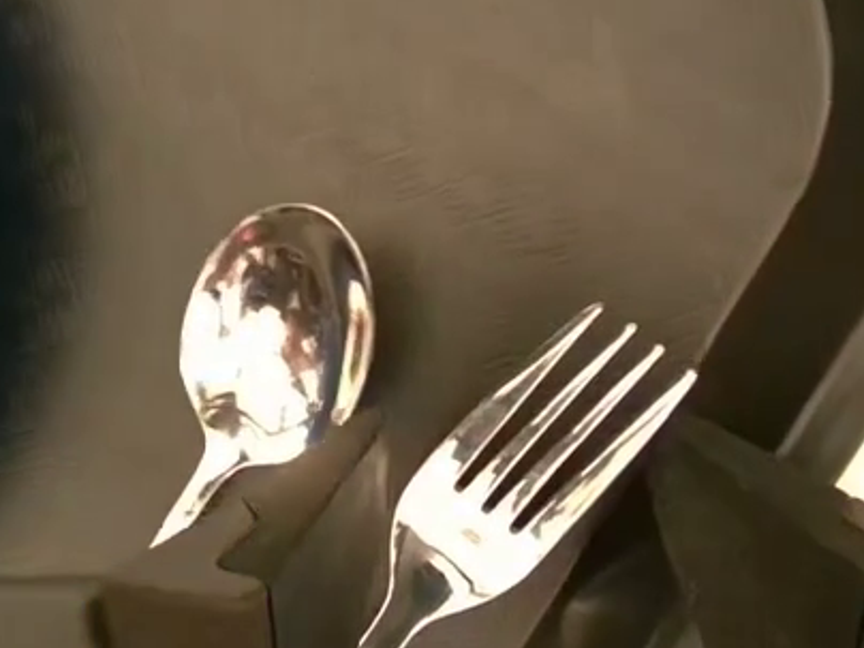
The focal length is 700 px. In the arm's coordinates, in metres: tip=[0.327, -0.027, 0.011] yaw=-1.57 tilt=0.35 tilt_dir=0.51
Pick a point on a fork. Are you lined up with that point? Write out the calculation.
Fork: pixel (471, 546)
Where the gripper would land: (514, 446)
Gap right in the image ~ -0.005 m
Gap up in the image ~ -0.014 m
Image right, in the arm's axes = (cos(yaw), sin(yaw)) = (cos(-1.57), sin(-1.57)) = (0.001, -1.000)
Image up, in the arm's axes = (-sin(yaw), cos(yaw)) = (1.000, 0.001)
Move = gap right * image right + gap up * image up = -0.005 * (0.001, -1.000) + (-0.014) * (1.000, 0.001) = (-0.014, 0.005) m
Goal = tip + move = (0.327, -0.027) + (-0.014, 0.005) = (0.313, -0.022) m
Distance to move = sqrt((-0.014)**2 + 0.005**2) = 0.015 m
Lined up (within 0.02 m)? 0.015 < 0.02, so yes
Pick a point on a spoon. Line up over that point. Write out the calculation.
Spoon: pixel (276, 345)
Where the gripper would land: (514, 446)
Gap right in the image ~ -0.035 m
Gap up in the image ~ 0.015 m
Image right, in the arm's axes = (cos(yaw), sin(yaw)) = (cos(-1.57), sin(-1.57)) = (0.001, -1.000)
Image up, in the arm's axes = (-sin(yaw), cos(yaw)) = (1.000, 0.001)
Move = gap right * image right + gap up * image up = -0.035 * (0.001, -1.000) + 0.015 * (1.000, 0.001) = (0.015, 0.035) m
Goal = tip + move = (0.327, -0.027) + (0.015, 0.035) = (0.342, 0.008) m
Distance to move = sqrt(0.015**2 + 0.035**2) = 0.038 m
Lined up to begin with (within 0.02 m)? 0.038 >= 0.02, so no
